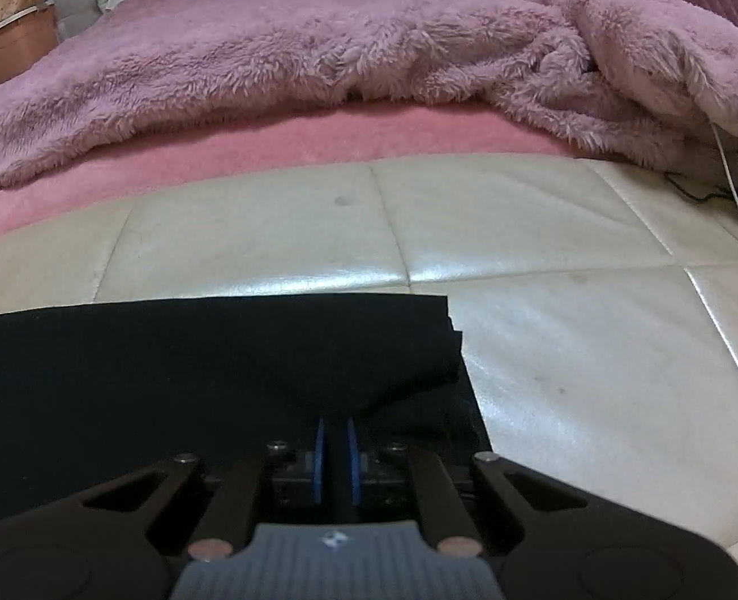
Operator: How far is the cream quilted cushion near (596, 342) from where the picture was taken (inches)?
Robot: Approximately 7.8in.
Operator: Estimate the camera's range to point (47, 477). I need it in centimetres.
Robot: Approximately 12.1cm.
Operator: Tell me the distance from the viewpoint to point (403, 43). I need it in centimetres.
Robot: Maybe 33.6cm.
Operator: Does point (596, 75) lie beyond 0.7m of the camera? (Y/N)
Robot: N
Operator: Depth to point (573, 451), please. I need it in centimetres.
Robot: 16.1cm, roughly.
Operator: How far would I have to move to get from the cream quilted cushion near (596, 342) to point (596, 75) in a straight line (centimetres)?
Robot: roughly 27.3cm
